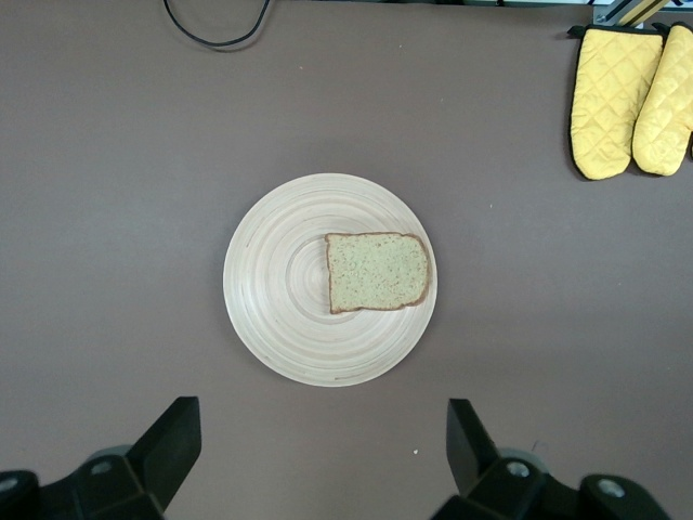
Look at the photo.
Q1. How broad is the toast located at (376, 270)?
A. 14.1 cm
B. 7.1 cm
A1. A. 14.1 cm

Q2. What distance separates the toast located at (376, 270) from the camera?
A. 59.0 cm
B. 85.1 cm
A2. A. 59.0 cm

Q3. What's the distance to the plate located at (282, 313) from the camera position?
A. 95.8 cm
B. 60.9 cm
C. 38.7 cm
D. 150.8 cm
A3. B. 60.9 cm

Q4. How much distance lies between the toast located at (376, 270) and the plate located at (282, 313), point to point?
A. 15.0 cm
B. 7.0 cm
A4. A. 15.0 cm

